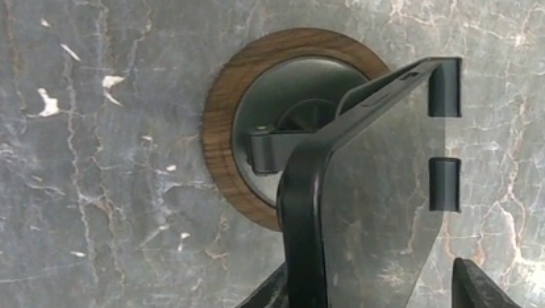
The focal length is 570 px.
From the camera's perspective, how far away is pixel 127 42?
0.815ft

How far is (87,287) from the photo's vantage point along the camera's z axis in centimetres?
26.6

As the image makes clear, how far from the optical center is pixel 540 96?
280 millimetres

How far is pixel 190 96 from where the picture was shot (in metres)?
0.256

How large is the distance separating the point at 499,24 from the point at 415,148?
0.111m

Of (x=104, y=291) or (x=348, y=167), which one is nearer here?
(x=348, y=167)

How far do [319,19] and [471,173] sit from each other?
4.31 inches

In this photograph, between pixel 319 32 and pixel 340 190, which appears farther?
pixel 319 32

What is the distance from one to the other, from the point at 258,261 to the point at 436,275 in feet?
0.312

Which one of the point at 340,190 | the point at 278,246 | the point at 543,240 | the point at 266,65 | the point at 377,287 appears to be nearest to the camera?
the point at 340,190

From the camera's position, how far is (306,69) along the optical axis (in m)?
0.252

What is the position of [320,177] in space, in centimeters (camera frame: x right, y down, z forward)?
(0.9, 0.4, 11.0)

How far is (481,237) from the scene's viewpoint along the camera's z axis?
29.1 cm

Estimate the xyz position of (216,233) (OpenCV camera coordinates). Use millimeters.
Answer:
(-24, 37, 269)

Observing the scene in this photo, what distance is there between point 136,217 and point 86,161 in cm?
3.1

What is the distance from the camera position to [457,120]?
0.275 m

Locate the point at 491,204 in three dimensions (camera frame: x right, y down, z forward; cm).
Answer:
(11.7, 2.7, 28.8)

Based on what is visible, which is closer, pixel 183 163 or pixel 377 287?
pixel 377 287

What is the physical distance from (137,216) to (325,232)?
0.544 ft

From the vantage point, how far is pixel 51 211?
0.257 metres

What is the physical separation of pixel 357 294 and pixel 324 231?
31 mm

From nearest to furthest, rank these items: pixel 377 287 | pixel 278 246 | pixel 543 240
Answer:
pixel 377 287, pixel 278 246, pixel 543 240

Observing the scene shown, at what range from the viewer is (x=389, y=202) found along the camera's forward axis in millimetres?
161
